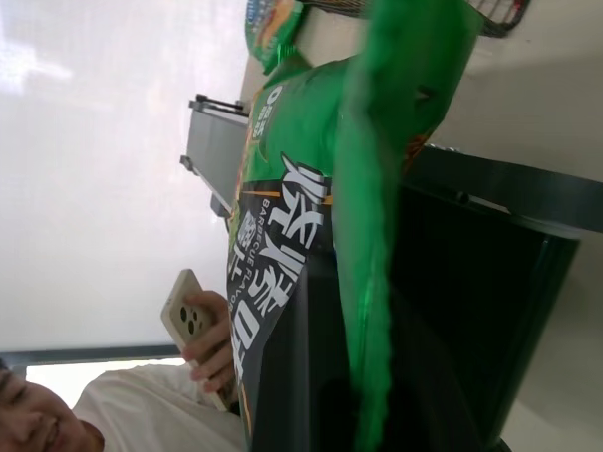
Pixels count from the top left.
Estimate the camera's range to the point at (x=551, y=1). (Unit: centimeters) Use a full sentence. From the viewpoint of this photo, the point at (x=551, y=1) is 18 centimeters away.
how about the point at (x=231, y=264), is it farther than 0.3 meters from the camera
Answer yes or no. no
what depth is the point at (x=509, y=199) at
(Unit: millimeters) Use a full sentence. The camera sees the point at (x=509, y=199) at a depth of 107 millimeters.
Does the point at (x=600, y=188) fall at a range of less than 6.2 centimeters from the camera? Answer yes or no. no
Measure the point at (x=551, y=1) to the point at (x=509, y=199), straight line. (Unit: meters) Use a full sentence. distance from the point at (x=551, y=1) to the point at (x=509, y=199) is roughly 0.14 meters
